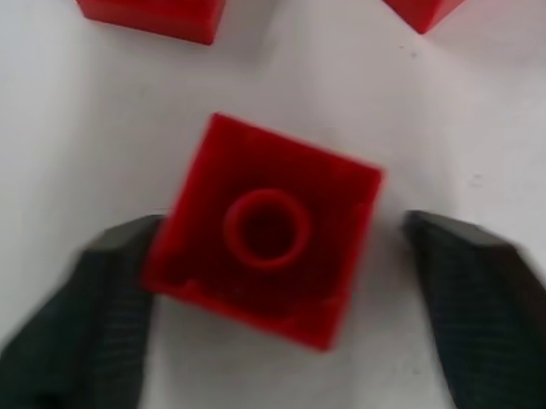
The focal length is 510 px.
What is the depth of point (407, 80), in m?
0.12
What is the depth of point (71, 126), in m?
0.12
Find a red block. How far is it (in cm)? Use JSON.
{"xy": [287, 198], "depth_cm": 9.0}
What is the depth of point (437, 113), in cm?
11.6
